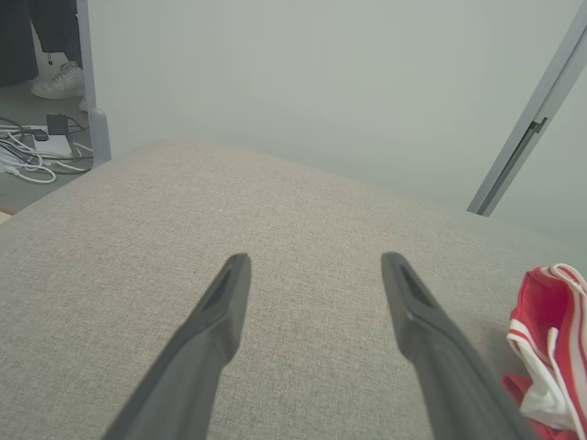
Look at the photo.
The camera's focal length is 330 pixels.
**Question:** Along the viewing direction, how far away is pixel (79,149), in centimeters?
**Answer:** 125 centimeters

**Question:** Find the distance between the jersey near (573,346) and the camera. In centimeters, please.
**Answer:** 21 centimeters

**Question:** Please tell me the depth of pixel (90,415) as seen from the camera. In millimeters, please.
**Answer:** 196 millimeters

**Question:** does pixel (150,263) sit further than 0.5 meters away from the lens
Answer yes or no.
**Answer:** no

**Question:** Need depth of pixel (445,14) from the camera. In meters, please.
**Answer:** 0.60 meters

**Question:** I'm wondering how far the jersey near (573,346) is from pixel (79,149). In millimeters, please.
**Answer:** 1461 millimeters

